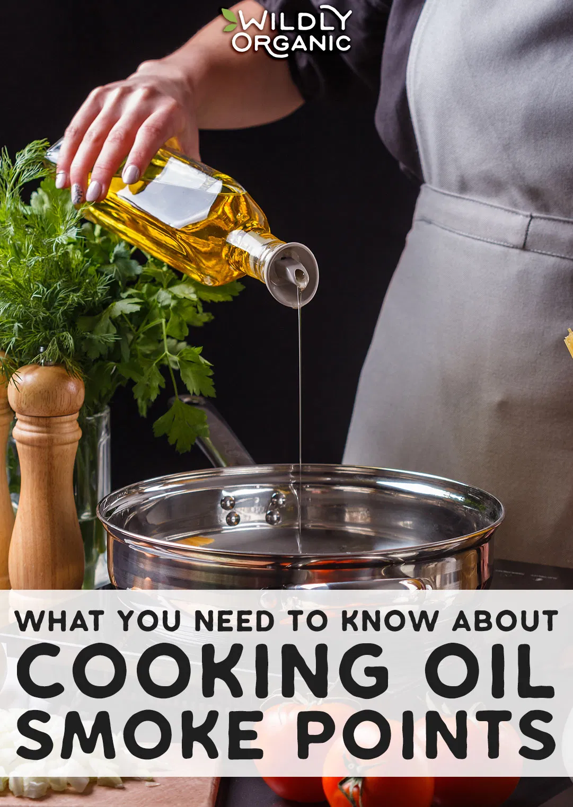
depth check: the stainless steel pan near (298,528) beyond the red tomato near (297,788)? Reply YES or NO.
YES.
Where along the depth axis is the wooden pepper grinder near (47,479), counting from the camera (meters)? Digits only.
0.820
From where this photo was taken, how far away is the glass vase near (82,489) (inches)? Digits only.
35.9
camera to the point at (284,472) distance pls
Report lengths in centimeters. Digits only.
87.7
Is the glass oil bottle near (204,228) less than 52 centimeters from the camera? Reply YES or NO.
NO.
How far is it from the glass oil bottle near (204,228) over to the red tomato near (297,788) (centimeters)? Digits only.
37.7
